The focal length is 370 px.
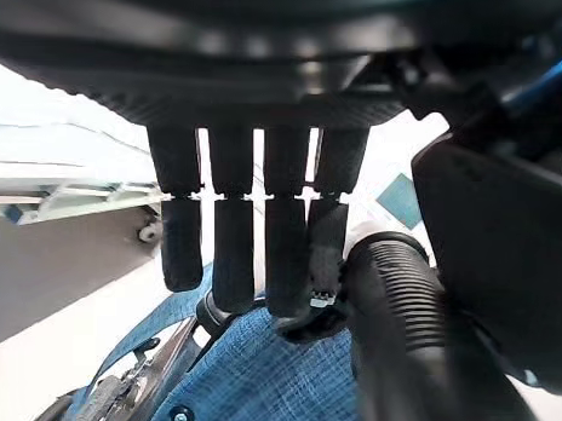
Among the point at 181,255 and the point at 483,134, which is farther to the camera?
the point at 181,255

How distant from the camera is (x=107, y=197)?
62.2 cm

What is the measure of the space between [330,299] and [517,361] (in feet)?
0.193

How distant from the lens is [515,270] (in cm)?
6.2

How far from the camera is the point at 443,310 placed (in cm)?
7.7

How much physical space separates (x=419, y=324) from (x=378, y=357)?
0.036 feet

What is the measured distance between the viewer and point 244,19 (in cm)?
5.8

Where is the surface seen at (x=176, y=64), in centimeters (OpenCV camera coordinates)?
(-1.7, -2.4, 6.4)

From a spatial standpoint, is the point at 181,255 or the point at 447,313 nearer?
the point at 447,313

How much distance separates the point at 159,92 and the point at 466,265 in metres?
0.067

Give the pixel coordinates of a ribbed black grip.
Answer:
[434, 408]

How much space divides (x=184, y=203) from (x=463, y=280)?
0.083 meters

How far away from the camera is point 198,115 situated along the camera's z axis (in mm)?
85

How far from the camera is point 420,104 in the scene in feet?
0.231

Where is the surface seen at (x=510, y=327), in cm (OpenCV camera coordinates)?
(4.2, 2.2, 6.7)

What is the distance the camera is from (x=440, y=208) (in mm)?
72

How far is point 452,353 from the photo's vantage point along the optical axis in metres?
0.064
